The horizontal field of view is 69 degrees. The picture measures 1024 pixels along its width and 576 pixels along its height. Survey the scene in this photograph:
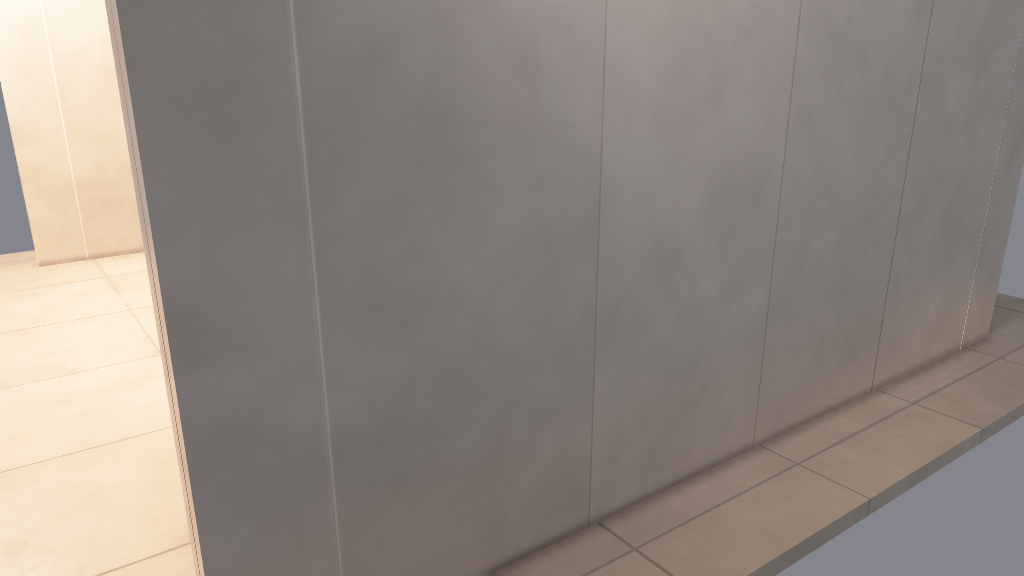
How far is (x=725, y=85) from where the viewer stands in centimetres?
162.1

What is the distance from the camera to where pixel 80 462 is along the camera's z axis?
78.52 inches

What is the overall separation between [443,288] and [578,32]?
1.722 feet

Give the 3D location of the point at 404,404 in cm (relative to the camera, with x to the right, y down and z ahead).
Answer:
(-19.2, 20.8, 133.0)

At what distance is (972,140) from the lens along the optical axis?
2.369 meters

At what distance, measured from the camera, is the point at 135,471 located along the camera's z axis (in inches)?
76.81

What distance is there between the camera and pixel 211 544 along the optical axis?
117.9cm

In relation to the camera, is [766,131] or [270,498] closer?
[270,498]

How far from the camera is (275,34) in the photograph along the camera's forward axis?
1.045m

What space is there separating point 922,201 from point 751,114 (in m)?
0.922

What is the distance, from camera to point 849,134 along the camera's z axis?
1951mm

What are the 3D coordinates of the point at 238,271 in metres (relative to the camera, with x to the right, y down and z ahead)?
(-0.402, -0.024, 1.097)

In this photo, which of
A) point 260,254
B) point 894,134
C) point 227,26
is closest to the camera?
point 227,26

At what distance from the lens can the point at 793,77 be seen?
1753mm

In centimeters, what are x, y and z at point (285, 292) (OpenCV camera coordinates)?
(-34.9, 0.7, 114.8)

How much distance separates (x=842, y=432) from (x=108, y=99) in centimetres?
369.2

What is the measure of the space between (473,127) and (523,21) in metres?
0.202

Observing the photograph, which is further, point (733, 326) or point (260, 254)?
point (733, 326)

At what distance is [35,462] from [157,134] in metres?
1.453

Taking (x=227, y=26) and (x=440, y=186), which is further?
(x=440, y=186)

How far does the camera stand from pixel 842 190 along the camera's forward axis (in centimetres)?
199.7

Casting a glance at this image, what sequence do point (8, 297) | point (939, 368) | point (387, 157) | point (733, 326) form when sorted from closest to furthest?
point (387, 157) → point (733, 326) → point (939, 368) → point (8, 297)

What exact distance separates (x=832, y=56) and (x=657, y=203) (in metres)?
0.655
